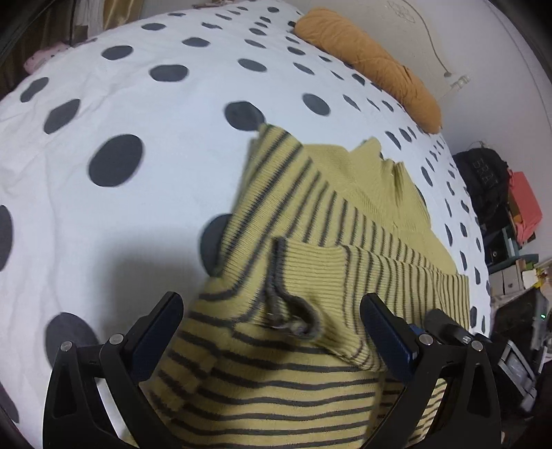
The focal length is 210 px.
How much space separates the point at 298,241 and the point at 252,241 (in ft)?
0.132

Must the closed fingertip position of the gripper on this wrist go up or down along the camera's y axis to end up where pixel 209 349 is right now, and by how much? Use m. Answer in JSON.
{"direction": "down", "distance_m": 0.043}

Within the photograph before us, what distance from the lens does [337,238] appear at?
8.18 inches

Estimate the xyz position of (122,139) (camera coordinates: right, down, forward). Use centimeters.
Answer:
(-14.3, -8.8, 15.4)

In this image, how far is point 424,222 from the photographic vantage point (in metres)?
0.316

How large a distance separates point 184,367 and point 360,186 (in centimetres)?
27.4

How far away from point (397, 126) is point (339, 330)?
63.1cm

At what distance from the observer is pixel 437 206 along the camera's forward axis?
1.331ft

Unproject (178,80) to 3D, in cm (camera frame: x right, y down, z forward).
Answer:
(-12.2, -20.0, 21.1)

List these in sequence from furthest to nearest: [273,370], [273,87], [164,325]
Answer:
[273,87], [273,370], [164,325]

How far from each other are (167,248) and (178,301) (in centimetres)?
5.8

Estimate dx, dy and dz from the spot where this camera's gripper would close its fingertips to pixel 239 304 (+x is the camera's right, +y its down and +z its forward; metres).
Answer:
(-0.022, 0.016, 0.011)

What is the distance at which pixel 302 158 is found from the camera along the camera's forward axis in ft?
0.643

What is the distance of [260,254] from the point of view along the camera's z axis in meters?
0.163

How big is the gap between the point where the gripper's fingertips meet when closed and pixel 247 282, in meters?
0.026

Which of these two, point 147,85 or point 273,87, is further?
point 273,87

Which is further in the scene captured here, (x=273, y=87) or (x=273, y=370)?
(x=273, y=87)

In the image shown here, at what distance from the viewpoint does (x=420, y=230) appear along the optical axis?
302 mm

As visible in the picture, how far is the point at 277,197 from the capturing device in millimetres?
181

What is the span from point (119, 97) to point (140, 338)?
0.259m

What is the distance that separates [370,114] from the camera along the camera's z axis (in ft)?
1.407

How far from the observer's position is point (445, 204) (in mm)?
460

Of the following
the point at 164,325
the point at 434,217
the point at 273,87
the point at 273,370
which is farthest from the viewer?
the point at 434,217

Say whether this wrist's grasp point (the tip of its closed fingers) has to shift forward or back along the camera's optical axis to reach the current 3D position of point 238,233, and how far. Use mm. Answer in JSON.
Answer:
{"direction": "forward", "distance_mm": 31}

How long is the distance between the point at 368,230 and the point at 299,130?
0.524ft

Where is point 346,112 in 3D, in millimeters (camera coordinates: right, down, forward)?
(153, -240, 362)

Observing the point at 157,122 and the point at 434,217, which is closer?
the point at 157,122
